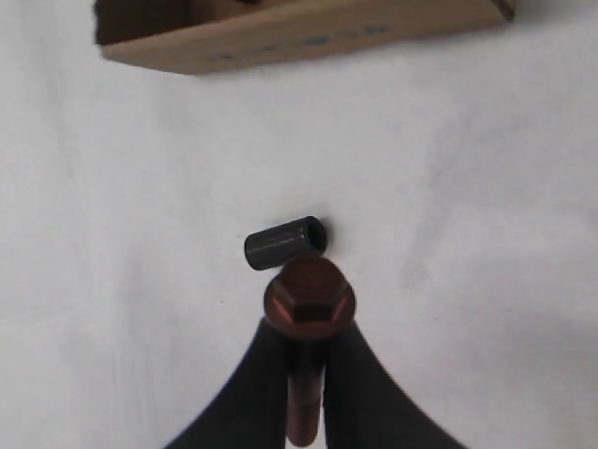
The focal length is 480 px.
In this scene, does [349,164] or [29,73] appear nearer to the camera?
[349,164]

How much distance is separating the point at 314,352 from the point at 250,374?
1.6 cm

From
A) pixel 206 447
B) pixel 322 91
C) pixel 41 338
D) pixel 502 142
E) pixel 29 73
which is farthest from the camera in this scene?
pixel 41 338

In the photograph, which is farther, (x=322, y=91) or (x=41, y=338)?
(x=41, y=338)

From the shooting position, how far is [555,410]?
170mm

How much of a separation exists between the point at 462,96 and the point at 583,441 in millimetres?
125

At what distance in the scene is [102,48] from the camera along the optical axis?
183 millimetres

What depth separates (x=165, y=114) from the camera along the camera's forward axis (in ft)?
0.80

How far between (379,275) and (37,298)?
26.1cm

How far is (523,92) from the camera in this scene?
152 millimetres

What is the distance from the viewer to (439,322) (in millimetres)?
186

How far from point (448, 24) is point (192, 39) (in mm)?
83

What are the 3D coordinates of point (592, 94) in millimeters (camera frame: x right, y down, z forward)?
(87, -39, 142)

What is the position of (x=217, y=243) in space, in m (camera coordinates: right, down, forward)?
(-0.041, 0.009, 0.240)

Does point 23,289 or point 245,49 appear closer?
point 245,49

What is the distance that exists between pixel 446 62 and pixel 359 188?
0.06 metres

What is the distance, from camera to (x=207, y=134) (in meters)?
0.23

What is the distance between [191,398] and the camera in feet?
0.87

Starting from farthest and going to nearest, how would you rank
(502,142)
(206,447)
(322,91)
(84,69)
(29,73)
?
(29,73) > (84,69) > (322,91) > (502,142) > (206,447)

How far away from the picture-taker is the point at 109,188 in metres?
0.28

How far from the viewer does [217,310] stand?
0.25 metres

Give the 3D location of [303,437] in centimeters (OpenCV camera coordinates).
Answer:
(0.1, 6.0, 13.8)

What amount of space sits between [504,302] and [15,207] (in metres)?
0.32
